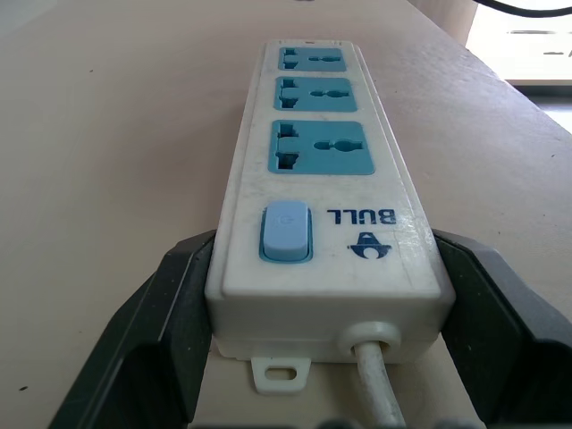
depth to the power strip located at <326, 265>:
8.3 cm
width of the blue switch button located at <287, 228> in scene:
1.2 cm
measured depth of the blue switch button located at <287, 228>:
8.7 cm
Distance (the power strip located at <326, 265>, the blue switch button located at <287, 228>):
1.3 cm
